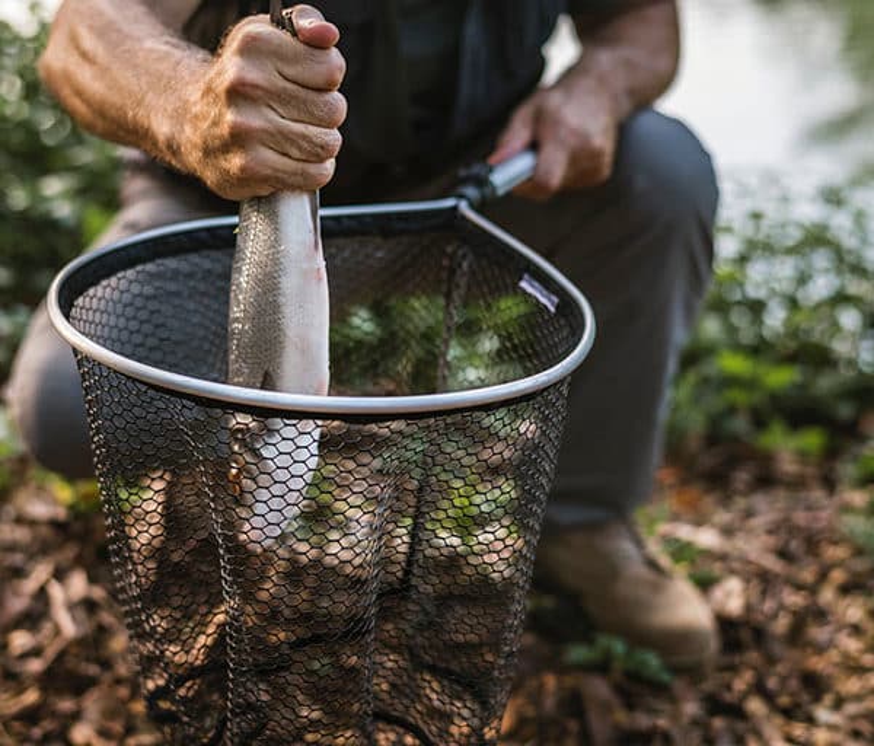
From the camera's point of view, which is nearer: the net hoop seen at column 309, row 399 or the brown boot seen at column 631, row 593?
Answer: The net hoop.
Distance from camera to the spot at pixel column 162, row 303 minus distance to the fish seen at column 277, row 356: what is it?
Answer: The spot at pixel column 162, row 303 sits 0.2 m further back.
Out of the spot at pixel column 203, row 101 and the spot at pixel column 29, row 220, which one is the farther away?
Answer: Farther: the spot at pixel column 29, row 220
what is distance of the spot at pixel column 664, row 211 to the camera
Answer: Looks like 1.5 m.
Estimate the true distance between the brown boot seen at column 631, row 593 and the net hoop seen at column 309, row 399.
Answer: Roughly 0.6 m.
Now find how far the spot at pixel column 664, row 211 is from the fish seen at column 277, row 356.
Answer: 0.5 m or so.
Can you measure the spot at pixel column 162, row 303 to the spot at pixel column 29, row 220?
Answer: Roughly 0.9 m.
